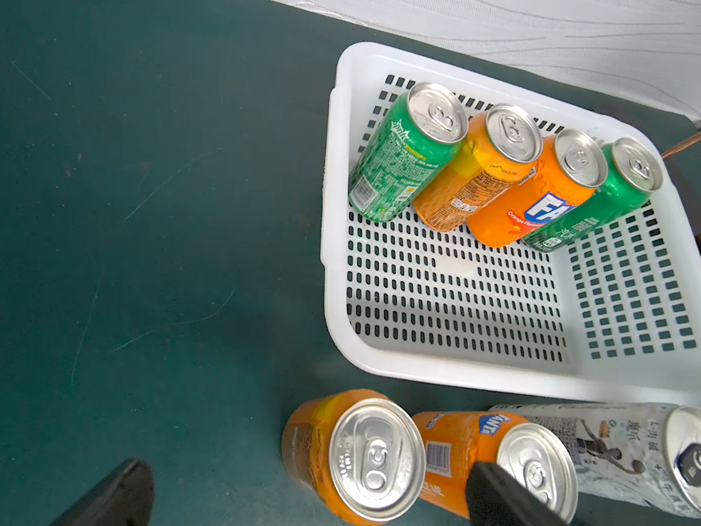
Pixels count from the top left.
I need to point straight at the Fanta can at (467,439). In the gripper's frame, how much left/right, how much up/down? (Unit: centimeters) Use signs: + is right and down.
9.8, 8.3
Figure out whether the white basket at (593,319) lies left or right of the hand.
right
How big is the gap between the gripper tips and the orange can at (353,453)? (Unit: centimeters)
8.4
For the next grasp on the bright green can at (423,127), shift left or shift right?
right
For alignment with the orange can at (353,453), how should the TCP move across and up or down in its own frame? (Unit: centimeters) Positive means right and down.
2.2, 5.9
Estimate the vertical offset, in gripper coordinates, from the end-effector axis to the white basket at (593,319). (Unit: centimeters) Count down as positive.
9.5
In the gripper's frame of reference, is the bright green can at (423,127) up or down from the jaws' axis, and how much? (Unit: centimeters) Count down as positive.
-7.6
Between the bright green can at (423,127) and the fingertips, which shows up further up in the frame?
The bright green can at (423,127)
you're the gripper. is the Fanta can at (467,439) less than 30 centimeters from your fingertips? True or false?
True
